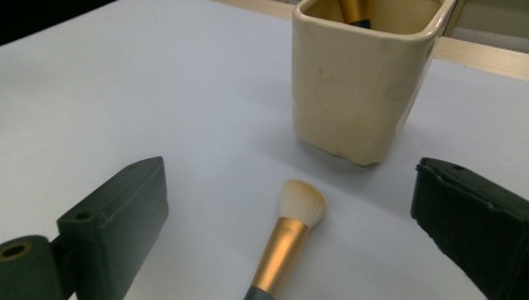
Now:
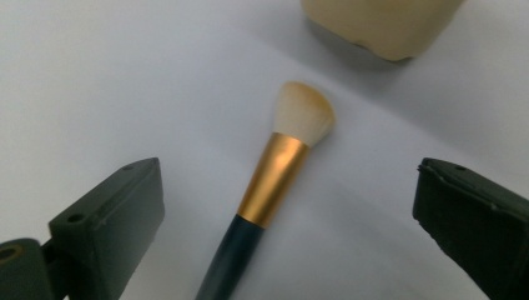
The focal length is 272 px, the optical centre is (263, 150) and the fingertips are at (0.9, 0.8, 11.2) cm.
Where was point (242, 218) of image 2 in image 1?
[257, 288]
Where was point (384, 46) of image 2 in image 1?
[357, 153]
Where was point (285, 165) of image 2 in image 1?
[291, 241]
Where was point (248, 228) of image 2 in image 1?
[263, 297]
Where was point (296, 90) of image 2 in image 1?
[295, 184]
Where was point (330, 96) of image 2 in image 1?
[321, 191]
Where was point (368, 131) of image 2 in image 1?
[354, 217]
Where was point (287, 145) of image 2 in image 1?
[292, 225]
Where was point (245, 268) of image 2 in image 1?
out of view
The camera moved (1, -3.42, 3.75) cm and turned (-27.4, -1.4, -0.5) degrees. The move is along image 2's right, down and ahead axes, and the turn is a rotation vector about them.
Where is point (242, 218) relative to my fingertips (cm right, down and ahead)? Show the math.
Match in image 1: (257, 288)
Lens distortion: small
With the camera's turn undone = (257, 288) rotated by (27.4, 1.4, 0.5) degrees = (264, 148)
Parallax in y = 148 − 218 = -70 px
Pixels from centre = 148 − 150 = -2 px
Depth = (focal length × move down − pixels from centre × move ahead) ÷ parallax = (272 × (-3.42) − (-2) × 3.75) ÷ (-70) = (-930.24 − (-7.5)) ÷ (-70) = -922.74 ÷ (-70) = 13.2 cm
Right of the camera = (x − centre x) × depth ÷ focal length = (242 − 263) × 13.2 ÷ 272 = -1.0 cm
Down from the camera = (y − centre y) × depth ÷ focal length = (218 − 150) × 13.2 ÷ 272 = 3.3 cm
From the fingertips = (right, down, depth) − fingertips = (-1.0, 3.3, 13.2) − (0.9, 0.8, 11.2) = (-1.9, 2.5, 2.0) cm
Would the fingertips close on that exact spot? no
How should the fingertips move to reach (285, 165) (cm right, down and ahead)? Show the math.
Match in image 1: (291, 241)
Lens distortion: small
With the camera's turn undone = (291, 241) rotated by (27.4, 1.4, 0.5) degrees = (296, 108)
Parallax in y = 108 − 165 = -57 px
Pixels from centre = 108 − 150 = -42 px
Depth = (focal length × move down − pixels from centre × move ahead) ÷ parallax = (272 × (-3.42) − (-42) × 3.75) ÷ (-57) = (-930.24 − (-157.5)) ÷ (-57) = -772.74 ÷ (-57) = 13.6 cm
Right of the camera = (x − centre x) × depth ÷ focal length = (285 − 263) × 13.6 ÷ 272 = 1.1 cm
Down from the camera = (y − centre y) × depth ÷ focal length = (165 − 150) × 13.6 ÷ 272 = 0.8 cm
From the fingertips = (right, down, depth) − fingertips = (1.1, 0.8, 13.6) − (0.9, 0.8, 11.2) = (0.2, 0.0, 2.4) cm
Would the fingertips close on that exact spot? no
